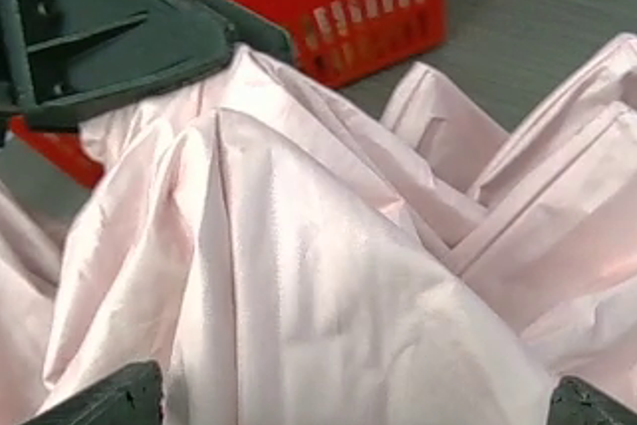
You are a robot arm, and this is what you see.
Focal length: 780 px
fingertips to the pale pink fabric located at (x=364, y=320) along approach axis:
0.018 meters
